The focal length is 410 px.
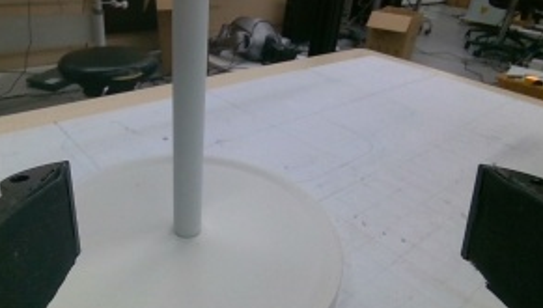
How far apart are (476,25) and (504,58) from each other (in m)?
1.476

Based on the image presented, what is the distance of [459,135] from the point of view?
507 millimetres

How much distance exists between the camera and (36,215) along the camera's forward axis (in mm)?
71

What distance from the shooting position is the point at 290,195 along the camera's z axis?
32.9 cm

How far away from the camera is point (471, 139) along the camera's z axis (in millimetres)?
500

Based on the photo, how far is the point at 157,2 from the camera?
210.9 centimetres

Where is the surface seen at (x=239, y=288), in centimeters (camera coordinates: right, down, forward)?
(-1.9, 7.9, 23.6)

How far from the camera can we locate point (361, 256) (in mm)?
292

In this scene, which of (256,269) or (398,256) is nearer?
(256,269)

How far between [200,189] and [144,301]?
7.5 centimetres

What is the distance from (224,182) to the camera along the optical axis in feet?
1.088

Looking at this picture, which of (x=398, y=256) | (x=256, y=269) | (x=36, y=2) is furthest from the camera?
(x=36, y=2)

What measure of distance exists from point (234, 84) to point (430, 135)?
262 millimetres

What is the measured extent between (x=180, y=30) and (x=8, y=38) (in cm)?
189.9

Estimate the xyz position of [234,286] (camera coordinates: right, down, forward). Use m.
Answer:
(-0.022, 0.078, 0.236)

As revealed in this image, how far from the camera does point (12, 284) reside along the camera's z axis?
61 mm

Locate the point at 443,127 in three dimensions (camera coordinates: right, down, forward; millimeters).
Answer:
(209, -32, 520)

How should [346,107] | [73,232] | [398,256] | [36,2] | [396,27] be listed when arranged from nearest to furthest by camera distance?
[73,232] < [398,256] < [346,107] < [36,2] < [396,27]

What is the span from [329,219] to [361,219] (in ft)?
0.119

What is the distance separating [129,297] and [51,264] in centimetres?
15.8

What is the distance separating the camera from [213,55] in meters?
2.746

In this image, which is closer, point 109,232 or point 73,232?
point 73,232

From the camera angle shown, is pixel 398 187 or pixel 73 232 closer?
pixel 73 232
